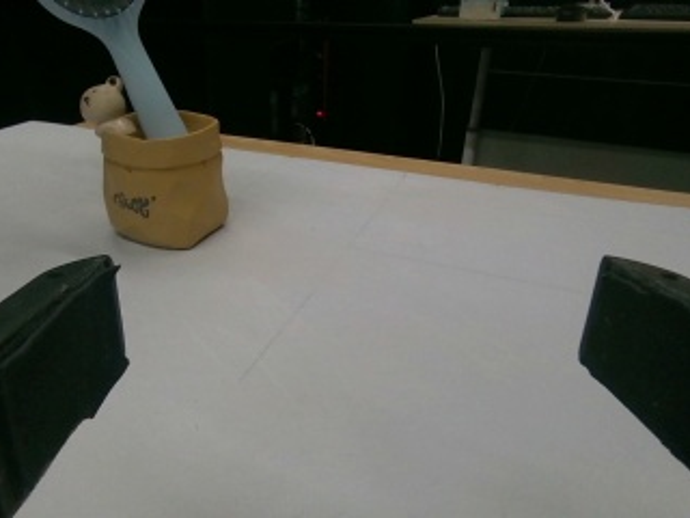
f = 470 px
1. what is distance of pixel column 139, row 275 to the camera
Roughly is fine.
282 mm
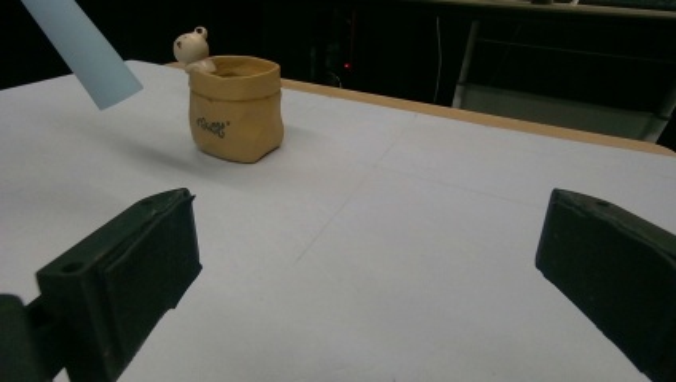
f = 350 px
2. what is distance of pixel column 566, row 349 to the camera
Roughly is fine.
165 mm
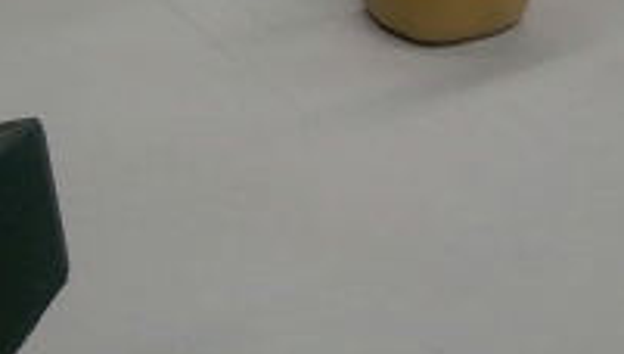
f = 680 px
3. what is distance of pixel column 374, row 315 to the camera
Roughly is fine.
181 mm
